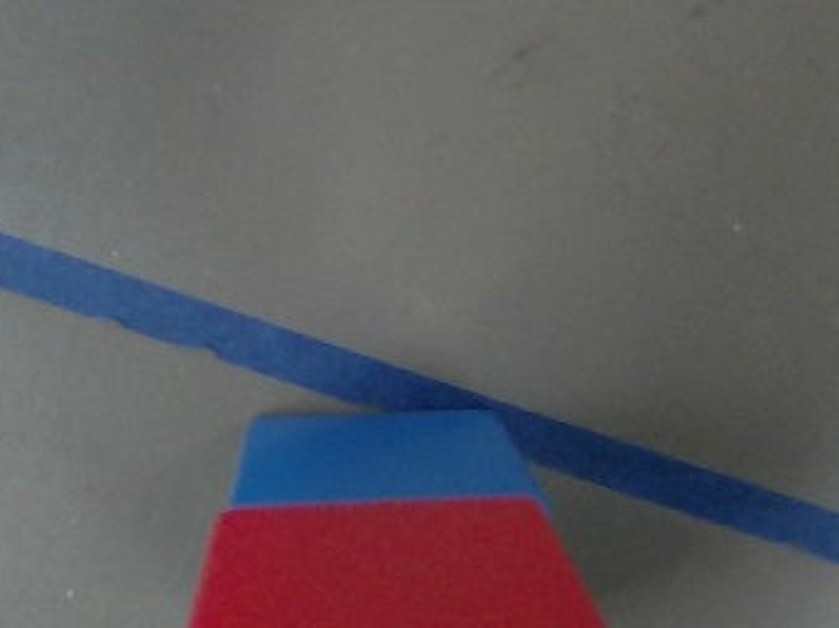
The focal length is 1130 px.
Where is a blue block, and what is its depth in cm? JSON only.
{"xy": [428, 452], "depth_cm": 19.4}
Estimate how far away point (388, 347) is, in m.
0.216
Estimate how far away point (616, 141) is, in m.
0.207
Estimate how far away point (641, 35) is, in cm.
20.3
